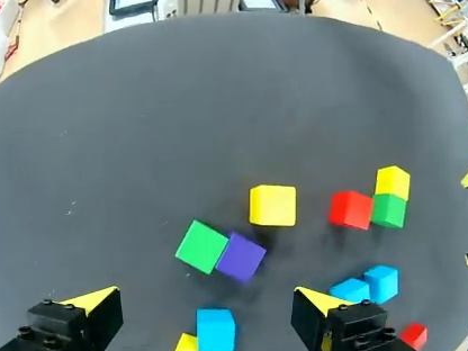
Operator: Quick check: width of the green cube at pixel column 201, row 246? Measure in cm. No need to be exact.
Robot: 3 cm
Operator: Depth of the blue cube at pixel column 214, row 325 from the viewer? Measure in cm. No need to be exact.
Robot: 17 cm
